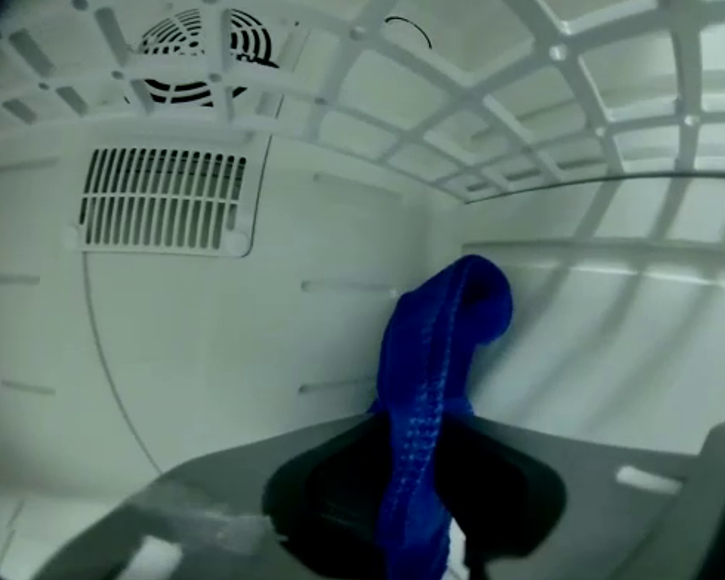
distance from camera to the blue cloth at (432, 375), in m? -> 0.086 meters
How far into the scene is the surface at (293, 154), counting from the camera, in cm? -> 11.1 centimeters
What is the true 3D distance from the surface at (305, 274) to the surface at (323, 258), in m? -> 0.013 meters
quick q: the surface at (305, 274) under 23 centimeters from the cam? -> yes
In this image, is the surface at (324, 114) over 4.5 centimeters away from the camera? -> yes
